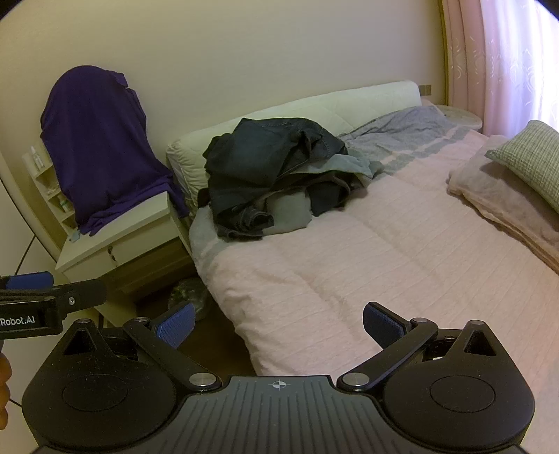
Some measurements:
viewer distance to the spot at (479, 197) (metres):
0.66
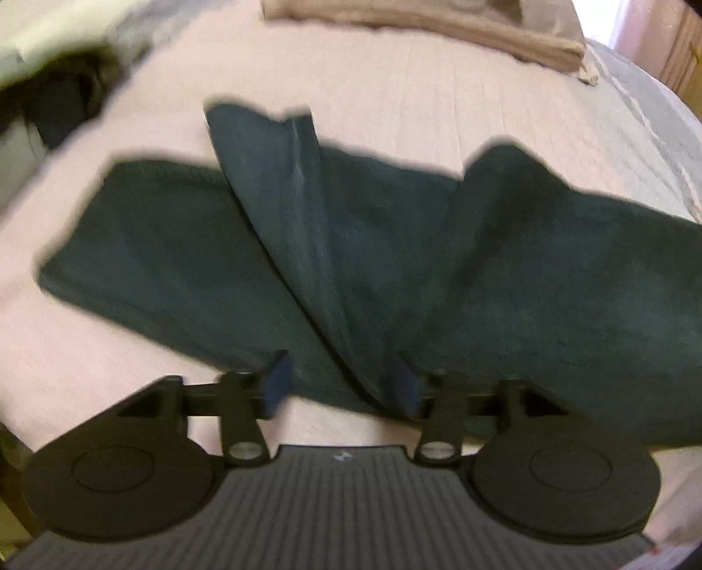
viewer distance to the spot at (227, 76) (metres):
0.38
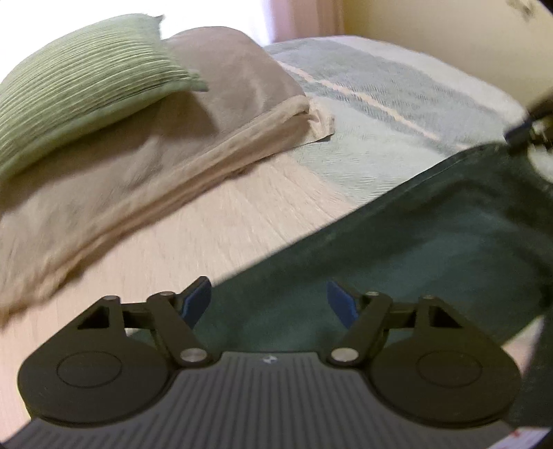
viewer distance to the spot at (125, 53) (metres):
0.25
